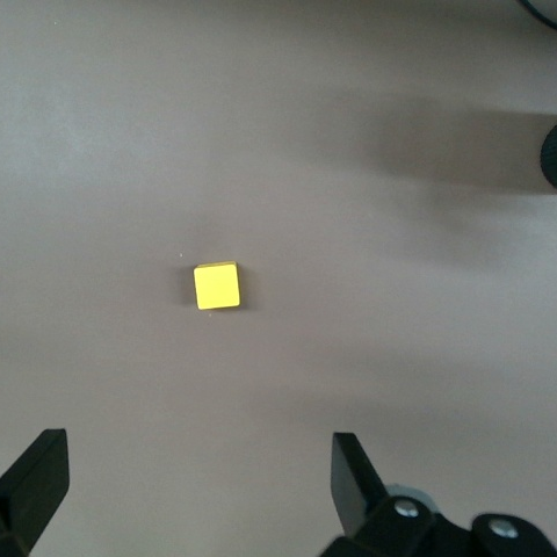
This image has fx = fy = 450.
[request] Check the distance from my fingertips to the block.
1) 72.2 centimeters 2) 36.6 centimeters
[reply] 2
